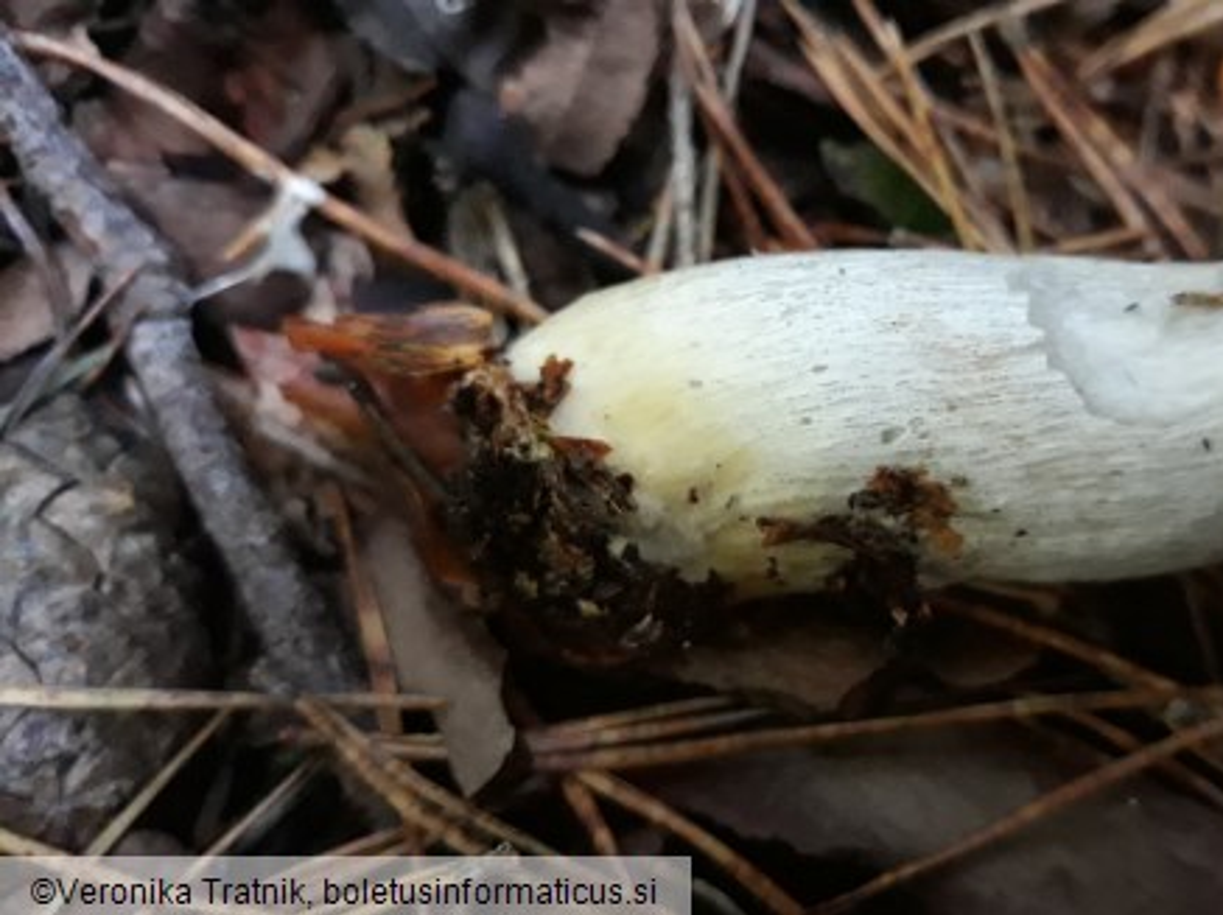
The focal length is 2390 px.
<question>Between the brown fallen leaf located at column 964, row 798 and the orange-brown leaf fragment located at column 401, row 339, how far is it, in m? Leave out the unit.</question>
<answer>0.049</answer>
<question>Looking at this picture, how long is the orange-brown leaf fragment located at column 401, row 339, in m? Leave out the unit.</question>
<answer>0.014</answer>
